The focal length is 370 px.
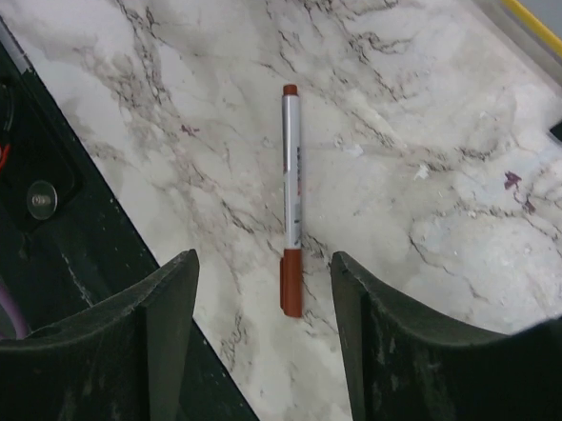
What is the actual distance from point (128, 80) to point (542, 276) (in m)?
0.291

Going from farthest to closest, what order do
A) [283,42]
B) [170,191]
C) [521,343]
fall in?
1. [170,191]
2. [283,42]
3. [521,343]

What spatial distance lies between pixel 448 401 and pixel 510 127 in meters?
0.196

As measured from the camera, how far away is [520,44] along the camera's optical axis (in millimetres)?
199

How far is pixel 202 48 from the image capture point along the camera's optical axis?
9.92 inches

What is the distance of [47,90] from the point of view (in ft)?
0.956

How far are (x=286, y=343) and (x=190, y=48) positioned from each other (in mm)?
207

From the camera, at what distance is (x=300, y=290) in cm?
22.9

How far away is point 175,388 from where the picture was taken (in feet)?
0.369

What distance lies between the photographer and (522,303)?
0.200m

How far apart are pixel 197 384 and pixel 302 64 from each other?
0.224 meters

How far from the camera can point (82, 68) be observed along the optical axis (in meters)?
0.280

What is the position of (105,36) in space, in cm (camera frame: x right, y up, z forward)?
(-13.1, 12.9, 27.4)

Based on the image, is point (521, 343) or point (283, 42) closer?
point (521, 343)

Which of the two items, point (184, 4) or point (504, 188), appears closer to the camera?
point (504, 188)

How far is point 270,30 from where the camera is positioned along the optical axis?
9.38 inches

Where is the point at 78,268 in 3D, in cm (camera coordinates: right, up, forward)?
(-15.4, -4.4, 28.0)

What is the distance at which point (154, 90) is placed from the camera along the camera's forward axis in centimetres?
26.3

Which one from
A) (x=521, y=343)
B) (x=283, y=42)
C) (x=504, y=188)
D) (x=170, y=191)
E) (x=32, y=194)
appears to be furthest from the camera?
(x=32, y=194)

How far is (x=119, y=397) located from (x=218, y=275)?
0.179m

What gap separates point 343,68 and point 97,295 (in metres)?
0.235

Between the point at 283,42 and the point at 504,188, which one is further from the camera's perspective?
the point at 283,42

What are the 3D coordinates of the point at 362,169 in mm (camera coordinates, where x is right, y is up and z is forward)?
(49, 25, 223)
